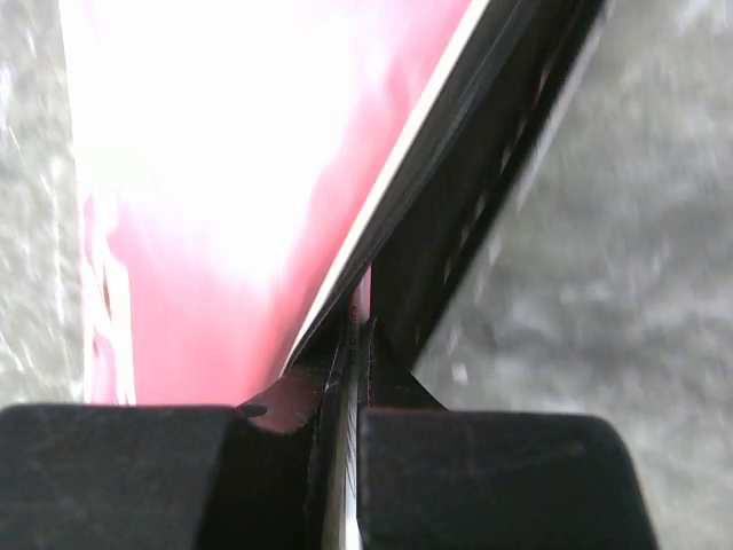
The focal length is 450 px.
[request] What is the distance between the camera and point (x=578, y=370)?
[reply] I'd say 17.9 cm.
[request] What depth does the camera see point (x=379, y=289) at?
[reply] I'd estimate 19.5 cm.
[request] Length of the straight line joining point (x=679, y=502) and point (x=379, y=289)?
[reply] About 15.0 cm.
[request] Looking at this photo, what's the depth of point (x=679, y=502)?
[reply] Close to 18.0 cm.
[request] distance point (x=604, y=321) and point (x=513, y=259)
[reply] ~4.1 cm
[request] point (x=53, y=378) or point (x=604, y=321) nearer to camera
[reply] Looks like point (x=604, y=321).
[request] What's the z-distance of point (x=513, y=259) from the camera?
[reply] About 17.5 cm from the camera.
